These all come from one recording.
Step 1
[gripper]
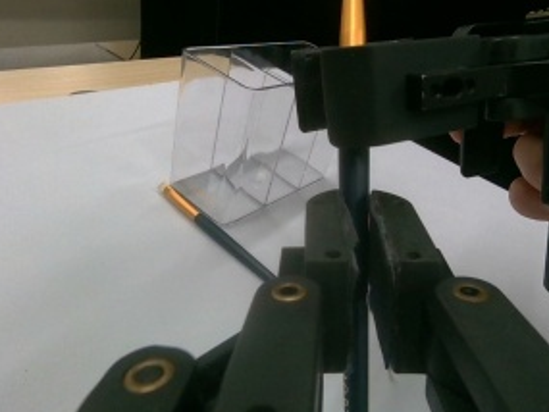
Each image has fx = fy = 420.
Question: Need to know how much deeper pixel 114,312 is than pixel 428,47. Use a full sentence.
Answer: Along the optical axis, pixel 114,312 is offset behind pixel 428,47 by 12.9 cm.

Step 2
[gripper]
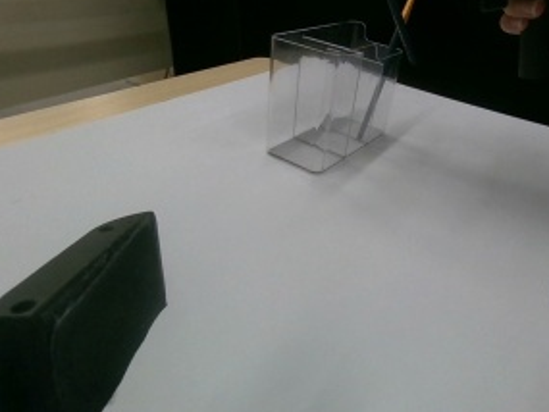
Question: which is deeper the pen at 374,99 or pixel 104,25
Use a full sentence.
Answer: Of the pen at 374,99 and pixel 104,25, the one with the larger depth is pixel 104,25.

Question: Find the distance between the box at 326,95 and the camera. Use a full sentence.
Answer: Seen from the camera, the box at 326,95 lies at a depth of 31.7 cm.

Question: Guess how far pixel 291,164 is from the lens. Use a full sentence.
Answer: From where the picture was taken, pixel 291,164 is about 36.3 cm away.

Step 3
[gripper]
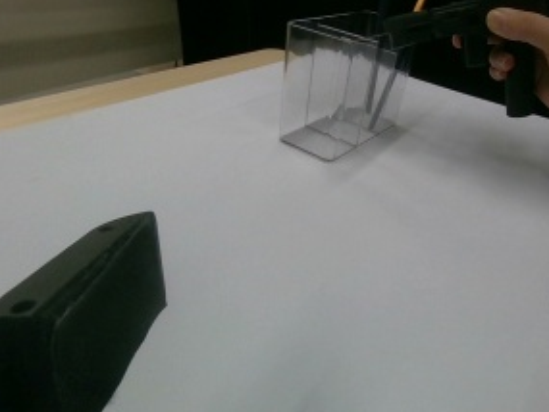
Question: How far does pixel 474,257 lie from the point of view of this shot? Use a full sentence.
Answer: The depth at pixel 474,257 is 26.4 cm.

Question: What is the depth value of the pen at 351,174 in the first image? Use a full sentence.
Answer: The range from the camera to the pen at 351,174 in the first image is 10.0 cm.

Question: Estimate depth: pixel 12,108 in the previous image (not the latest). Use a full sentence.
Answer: Along the camera's viewing axis, pixel 12,108 in the previous image (not the latest) is 144.3 cm out.

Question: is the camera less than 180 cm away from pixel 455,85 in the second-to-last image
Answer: yep

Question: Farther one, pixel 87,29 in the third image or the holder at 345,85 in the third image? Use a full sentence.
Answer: Checking pixel 87,29 in the third image against the holder at 345,85 in the third image, the farther from the camera turns out to be pixel 87,29 in the third image.

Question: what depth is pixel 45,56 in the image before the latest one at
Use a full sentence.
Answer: In camera coordinates, pixel 45,56 in the image before the latest one has a depth of 145.1 cm.

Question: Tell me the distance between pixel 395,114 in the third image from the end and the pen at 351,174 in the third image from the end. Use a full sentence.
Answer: The Euclidean distance from pixel 395,114 in the third image from the end to the pen at 351,174 in the third image from the end measures 1.7 cm.

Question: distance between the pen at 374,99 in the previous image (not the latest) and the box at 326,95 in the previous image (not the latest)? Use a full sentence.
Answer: Going straight from the pen at 374,99 in the previous image (not the latest) to the box at 326,95 in the previous image (not the latest) covers 7.3 cm.

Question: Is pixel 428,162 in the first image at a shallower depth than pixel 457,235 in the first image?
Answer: nope

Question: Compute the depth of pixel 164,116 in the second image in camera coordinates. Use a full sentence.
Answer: The camera is separated from pixel 164,116 in the second image by 42.8 cm.

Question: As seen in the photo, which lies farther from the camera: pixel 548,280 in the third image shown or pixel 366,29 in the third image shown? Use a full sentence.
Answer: Between pixel 548,280 in the third image shown and pixel 366,29 in the third image shown, the more distant from the lens is pixel 366,29 in the third image shown.

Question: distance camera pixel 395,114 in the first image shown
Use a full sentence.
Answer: Pixel 395,114 in the first image shown has a depth from the camera of 9.3 cm.

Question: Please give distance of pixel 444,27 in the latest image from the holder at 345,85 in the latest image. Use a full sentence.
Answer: The segment joining pixel 444,27 in the latest image and the holder at 345,85 in the latest image has a length of 9.7 cm.

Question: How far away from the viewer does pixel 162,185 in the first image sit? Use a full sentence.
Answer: The distance from the camera to pixel 162,185 in the first image is 31.2 cm.

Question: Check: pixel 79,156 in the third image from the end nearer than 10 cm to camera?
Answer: nope

